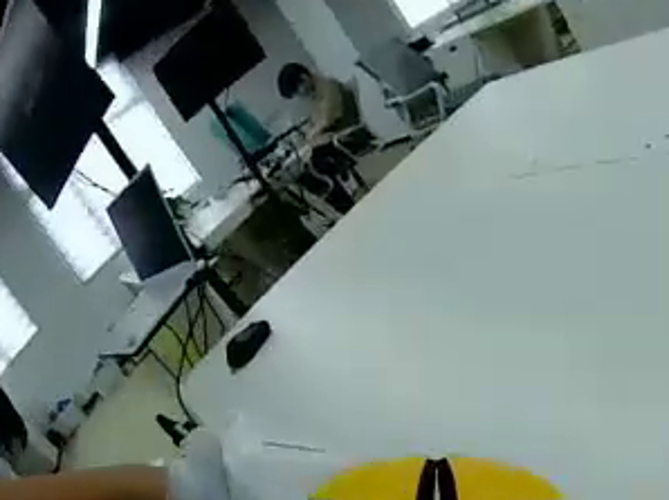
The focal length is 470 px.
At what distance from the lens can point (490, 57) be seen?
3.011 meters

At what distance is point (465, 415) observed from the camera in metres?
0.382

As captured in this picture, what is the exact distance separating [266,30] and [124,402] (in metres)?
4.122

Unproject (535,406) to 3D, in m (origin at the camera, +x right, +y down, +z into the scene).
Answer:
(0.155, 0.128, 0.339)

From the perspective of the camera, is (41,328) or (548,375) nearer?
(548,375)

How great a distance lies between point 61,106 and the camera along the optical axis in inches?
35.39

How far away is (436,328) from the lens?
519mm

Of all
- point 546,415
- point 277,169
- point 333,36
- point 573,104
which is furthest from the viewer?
point 333,36

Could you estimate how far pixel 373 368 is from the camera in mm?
532

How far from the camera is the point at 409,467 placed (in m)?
0.096

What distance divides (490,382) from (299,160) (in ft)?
7.937

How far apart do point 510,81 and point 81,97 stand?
1096 millimetres

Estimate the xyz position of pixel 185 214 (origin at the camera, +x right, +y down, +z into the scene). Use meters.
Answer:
(-1.237, -0.284, 3.770)

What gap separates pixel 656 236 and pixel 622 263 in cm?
4.7

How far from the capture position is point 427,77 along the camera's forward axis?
269.9 cm

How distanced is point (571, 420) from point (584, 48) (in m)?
2.798

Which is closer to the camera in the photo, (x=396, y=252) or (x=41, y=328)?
(x=396, y=252)

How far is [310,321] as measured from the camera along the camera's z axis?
744mm

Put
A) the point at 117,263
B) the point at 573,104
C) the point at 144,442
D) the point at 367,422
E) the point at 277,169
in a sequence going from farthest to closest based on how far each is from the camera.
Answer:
the point at 117,263 → the point at 144,442 → the point at 277,169 → the point at 573,104 → the point at 367,422

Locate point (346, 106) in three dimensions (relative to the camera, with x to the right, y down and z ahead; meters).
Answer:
(0.067, -1.061, 3.420)

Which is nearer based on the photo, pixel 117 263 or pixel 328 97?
pixel 328 97

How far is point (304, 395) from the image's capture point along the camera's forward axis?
22.64 inches

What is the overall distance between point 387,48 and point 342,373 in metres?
2.701
